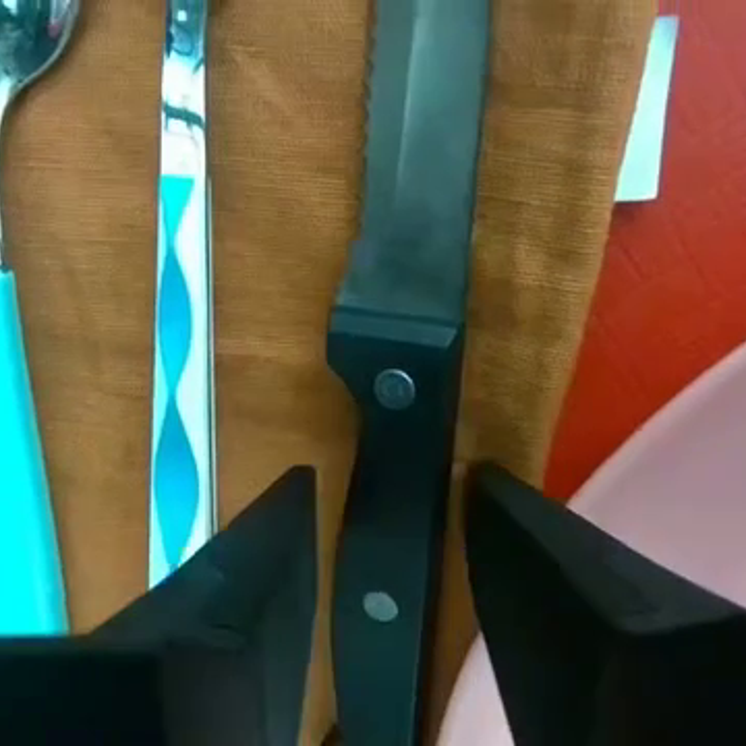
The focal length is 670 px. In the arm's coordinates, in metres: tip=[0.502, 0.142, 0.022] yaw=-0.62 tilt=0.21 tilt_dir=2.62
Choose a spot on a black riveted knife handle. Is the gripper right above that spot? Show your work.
Black riveted knife handle: pixel (396, 353)
Spot straight below the gripper: (389, 487)
Offset right in the image ≈ 0.000 m
Offset up in the image ≈ 0.026 m
Image right, in the arm's axes = (cos(yaw), sin(yaw)) = (cos(-0.62), sin(-0.62)) = (0.814, -0.581)
Image up, in the arm's axes = (-sin(yaw), cos(yaw)) = (0.581, 0.814)
Move = offset right · image right + offset up · image up = 0.000 · (0.814, -0.581) + 0.026 · (0.581, 0.814) = (0.015, 0.021) m
Target = tip + move = (0.502, 0.142) + (0.015, 0.021) = (0.517, 0.163) m
Length of the move = √(0.015² + 0.021²) = 0.026 m
Lined up (within 0.02 m)? 0.026 ≥ 0.02, so no
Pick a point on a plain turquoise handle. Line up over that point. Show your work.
Plain turquoise handle: pixel (5, 508)
Spot straight below the gripper: (389, 487)
Offset right in the image ≈ -0.068 m
Offset up in the image ≈ -0.009 m
Image right, in the arm's axes = (cos(yaw), sin(yaw)) = (cos(-0.62), sin(-0.62)) = (0.814, -0.581)
Image up, in the arm's axes = (-sin(yaw), cos(yaw)) = (0.581, 0.814)
Move = offset right · image right + offset up · image up = -0.068 · (0.814, -0.581) + (-0.009) · (0.581, 0.814) = (-0.061, 0.032) m
Target = tip + move = (0.502, 0.142) + (-0.061, 0.032) = (0.441, 0.174) m
Length of the move = √((-0.061)² + 0.032²) = 0.069 m
Lined up before moving (within 0.02 m)? 0.069 ≥ 0.02, so no
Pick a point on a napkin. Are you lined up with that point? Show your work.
Napkin: pixel (291, 48)
Spot straight below the gripper: (389, 487)
Offset right in the image ≈ -0.017 m
Offset up in the image ≈ 0.065 m
Image right, in the arm's axes = (cos(yaw), sin(yaw)) = (cos(-0.62), sin(-0.62)) = (0.814, -0.581)
Image up, in the arm's axes = (-sin(yaw), cos(yaw)) = (0.581, 0.814)
Move = offset right · image right + offset up · image up = -0.017 · (0.814, -0.581) + 0.065 · (0.581, 0.814) = (0.024, 0.063) m
Target = tip + move = (0.502, 0.142) + (0.024, 0.063) = (0.526, 0.205) m
Length of the move = √(0.024² + 0.063²) = 0.067 m
Lined up (within 0.02 m)? 0.067 ≥ 0.02, so no
